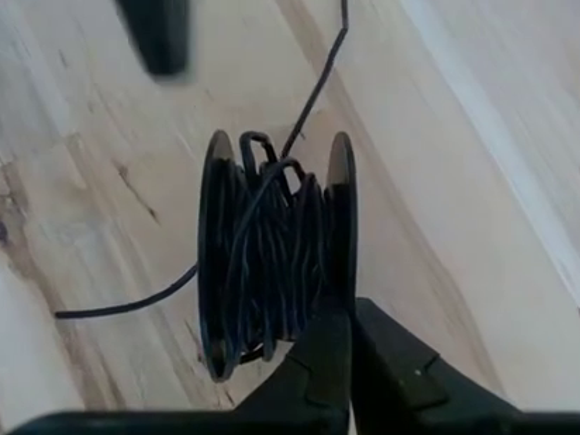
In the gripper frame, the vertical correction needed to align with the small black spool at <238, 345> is 7 millimetres down.
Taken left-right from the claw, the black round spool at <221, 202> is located 32 millimetres left.
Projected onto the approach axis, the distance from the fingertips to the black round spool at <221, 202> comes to 16 millimetres.
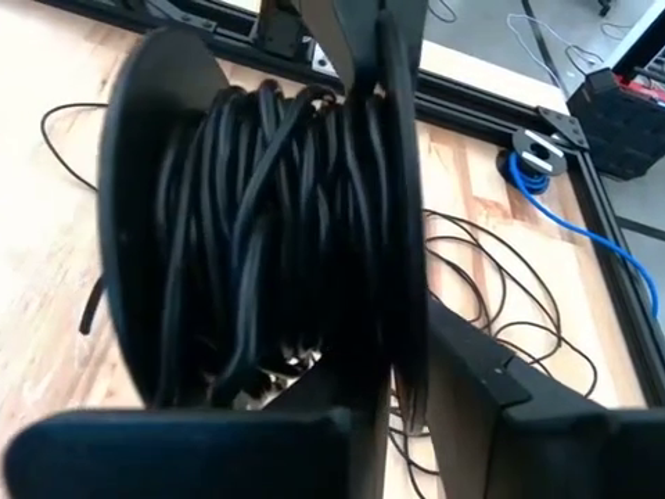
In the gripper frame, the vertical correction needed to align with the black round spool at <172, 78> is 56 millimetres up.
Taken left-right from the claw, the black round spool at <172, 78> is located 50 millimetres left.
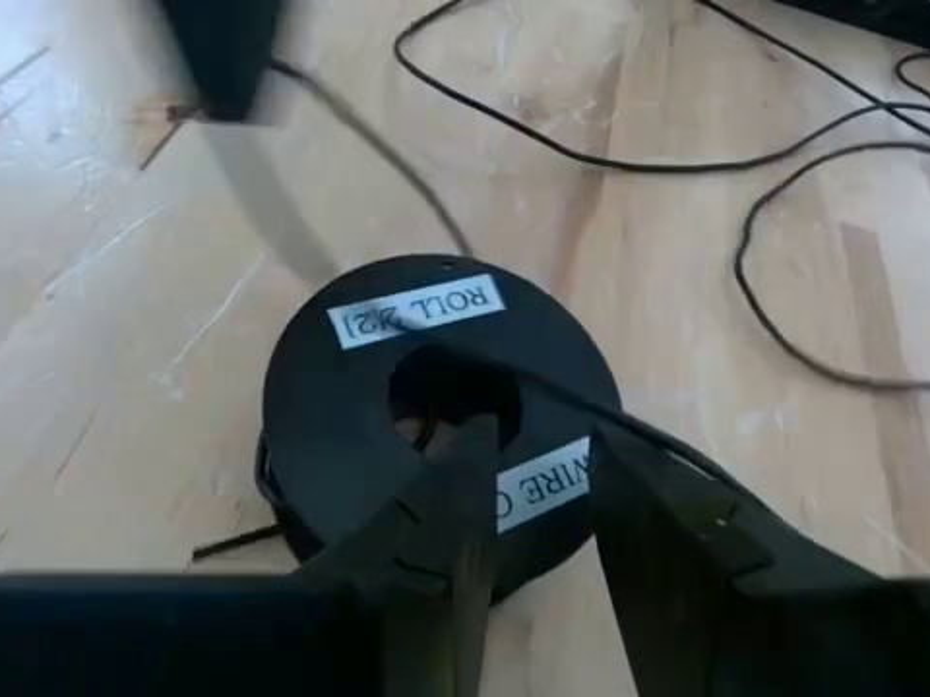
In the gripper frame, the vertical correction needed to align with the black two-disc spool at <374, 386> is 8 millimetres up.
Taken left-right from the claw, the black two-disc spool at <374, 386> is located 31 millimetres left.
